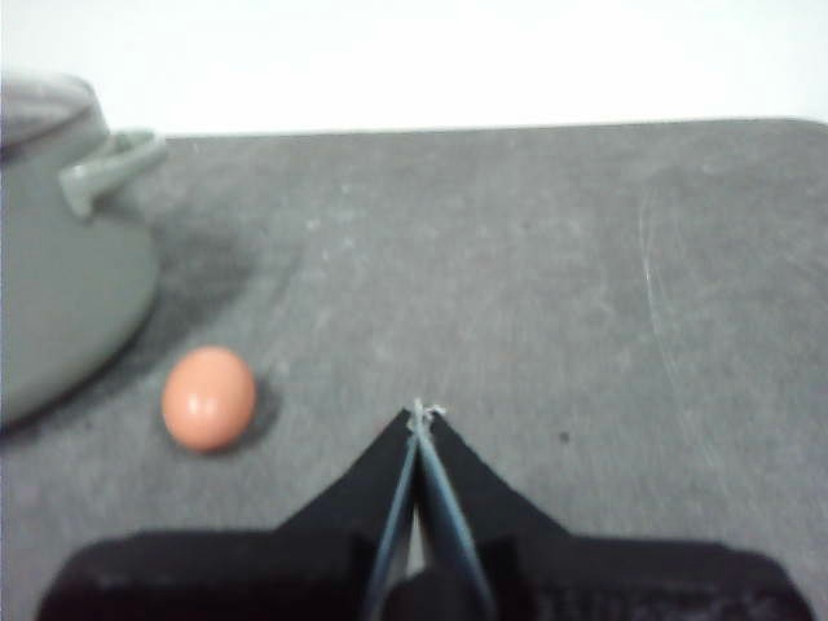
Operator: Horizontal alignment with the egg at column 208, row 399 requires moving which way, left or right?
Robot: left
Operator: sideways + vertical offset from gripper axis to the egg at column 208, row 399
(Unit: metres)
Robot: It's 0.101 metres left and 0.066 metres down.
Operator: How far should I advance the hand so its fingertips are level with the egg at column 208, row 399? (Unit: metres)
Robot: 0.126 metres ahead.
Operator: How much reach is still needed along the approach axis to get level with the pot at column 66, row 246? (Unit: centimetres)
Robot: 16.6 centimetres ahead.
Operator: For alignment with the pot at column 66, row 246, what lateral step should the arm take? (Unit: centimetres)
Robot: Looks like 17.6 centimetres left.
